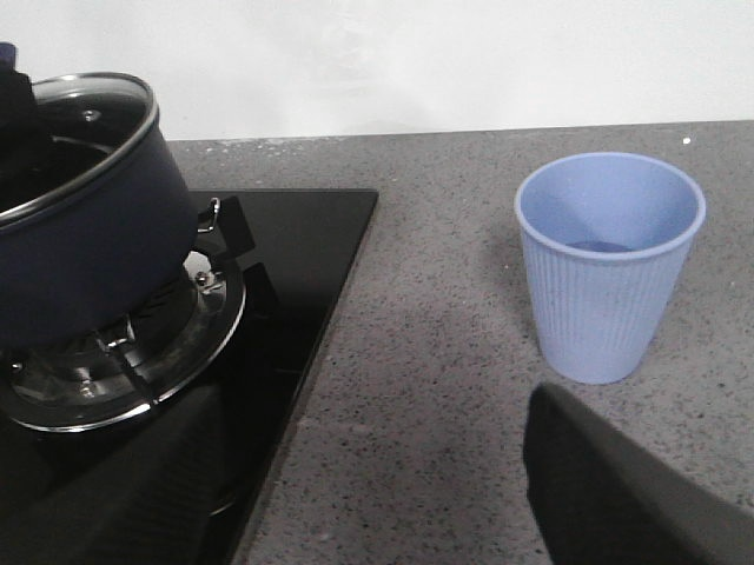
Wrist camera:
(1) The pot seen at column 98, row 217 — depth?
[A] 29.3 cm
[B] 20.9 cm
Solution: A
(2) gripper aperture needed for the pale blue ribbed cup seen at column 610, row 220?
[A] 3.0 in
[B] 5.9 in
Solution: A
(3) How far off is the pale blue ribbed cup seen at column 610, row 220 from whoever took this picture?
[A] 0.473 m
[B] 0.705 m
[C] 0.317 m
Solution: C
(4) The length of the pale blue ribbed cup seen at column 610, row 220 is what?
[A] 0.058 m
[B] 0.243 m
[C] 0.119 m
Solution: C
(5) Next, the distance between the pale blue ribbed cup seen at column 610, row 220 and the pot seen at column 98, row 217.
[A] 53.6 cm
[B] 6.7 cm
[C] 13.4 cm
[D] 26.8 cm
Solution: D
